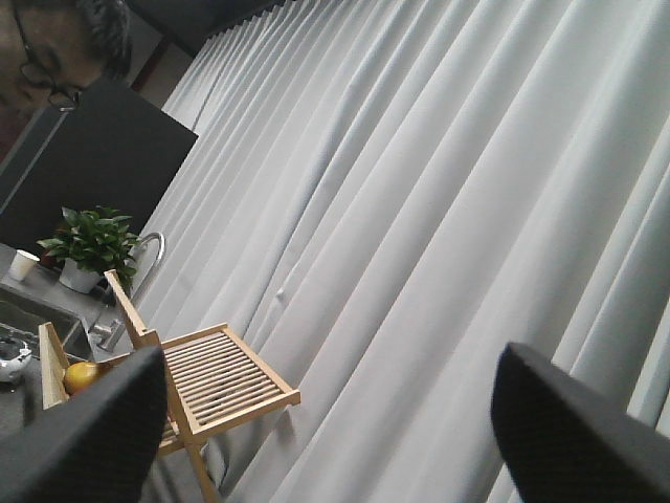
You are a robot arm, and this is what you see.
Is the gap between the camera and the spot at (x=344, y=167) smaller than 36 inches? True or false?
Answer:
false
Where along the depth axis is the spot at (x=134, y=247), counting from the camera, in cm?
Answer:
Roughly 220.1 centimetres.
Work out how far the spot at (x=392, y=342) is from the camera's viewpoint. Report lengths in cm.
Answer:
It's about 89.3 centimetres away.
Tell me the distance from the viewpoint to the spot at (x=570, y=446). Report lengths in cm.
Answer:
8.6 centimetres.
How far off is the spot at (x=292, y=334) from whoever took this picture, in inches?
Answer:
I'd say 44.6 inches.
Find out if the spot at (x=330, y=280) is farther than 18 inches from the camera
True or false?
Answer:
true
